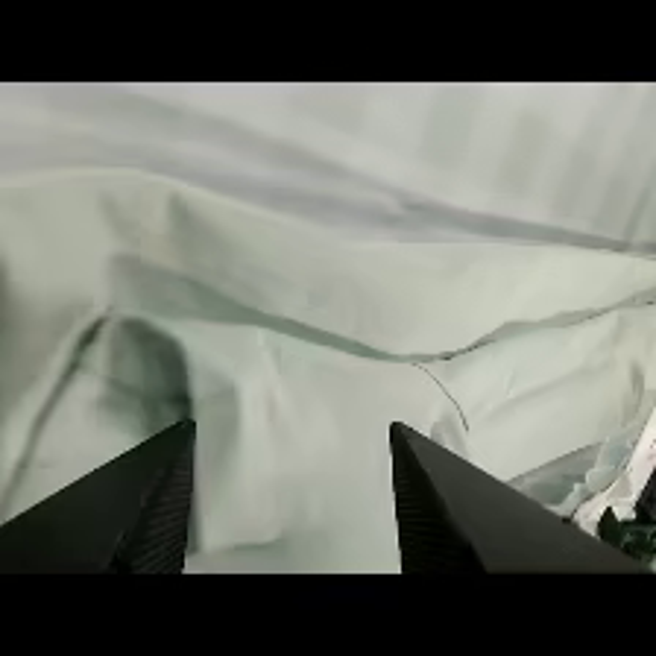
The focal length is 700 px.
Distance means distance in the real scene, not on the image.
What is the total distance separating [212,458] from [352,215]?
0.11 m

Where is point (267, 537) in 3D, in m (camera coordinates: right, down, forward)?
(-0.017, 0.091, 0.324)

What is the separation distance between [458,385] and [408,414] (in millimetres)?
48

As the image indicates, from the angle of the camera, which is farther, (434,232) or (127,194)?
(434,232)

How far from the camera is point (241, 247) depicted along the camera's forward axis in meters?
0.24

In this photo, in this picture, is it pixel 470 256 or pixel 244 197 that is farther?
pixel 470 256

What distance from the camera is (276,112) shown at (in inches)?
8.95

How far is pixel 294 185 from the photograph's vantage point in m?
0.25

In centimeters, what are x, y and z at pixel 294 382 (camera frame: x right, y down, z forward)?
(-0.5, 1.8, 29.2)

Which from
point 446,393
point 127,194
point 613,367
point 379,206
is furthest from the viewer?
point 613,367

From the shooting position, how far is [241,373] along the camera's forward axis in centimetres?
26.6

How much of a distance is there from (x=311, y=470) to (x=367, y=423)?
1.56 inches

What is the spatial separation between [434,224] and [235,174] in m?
0.13

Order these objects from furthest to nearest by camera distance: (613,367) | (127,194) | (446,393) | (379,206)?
(613,367)
(446,393)
(379,206)
(127,194)

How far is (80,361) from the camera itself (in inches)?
8.32

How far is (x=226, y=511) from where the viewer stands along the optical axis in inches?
11.54

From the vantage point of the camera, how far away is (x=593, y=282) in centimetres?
50.3

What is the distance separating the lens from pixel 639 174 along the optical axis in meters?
0.48

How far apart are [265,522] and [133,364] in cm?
12.4

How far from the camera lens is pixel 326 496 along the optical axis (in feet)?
1.14

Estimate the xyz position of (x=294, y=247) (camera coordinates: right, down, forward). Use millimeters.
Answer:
(-4, -34, 261)

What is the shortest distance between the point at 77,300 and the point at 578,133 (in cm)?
30.9

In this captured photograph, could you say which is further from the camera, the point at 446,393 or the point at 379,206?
the point at 446,393
